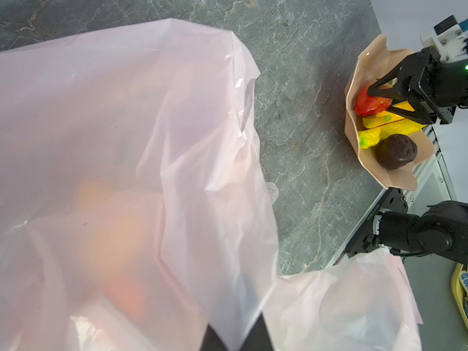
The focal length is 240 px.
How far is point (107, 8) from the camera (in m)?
0.259
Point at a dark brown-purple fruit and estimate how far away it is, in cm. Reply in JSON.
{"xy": [396, 151], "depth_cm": 41.2}
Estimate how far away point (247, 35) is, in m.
0.345
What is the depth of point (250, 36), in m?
0.347
